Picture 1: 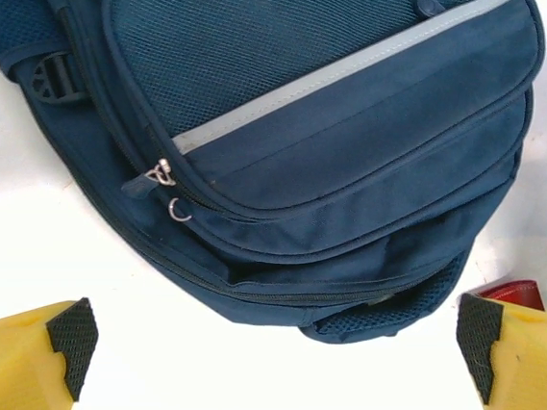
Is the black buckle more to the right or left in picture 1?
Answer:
left
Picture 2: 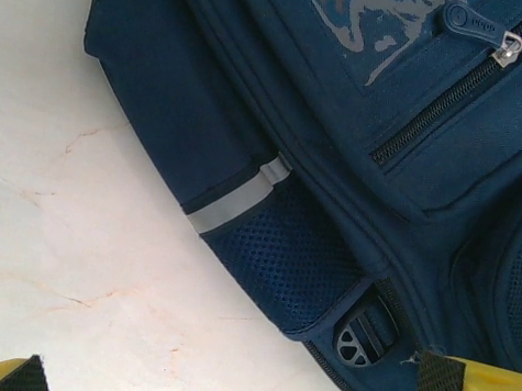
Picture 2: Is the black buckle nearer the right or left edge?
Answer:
right
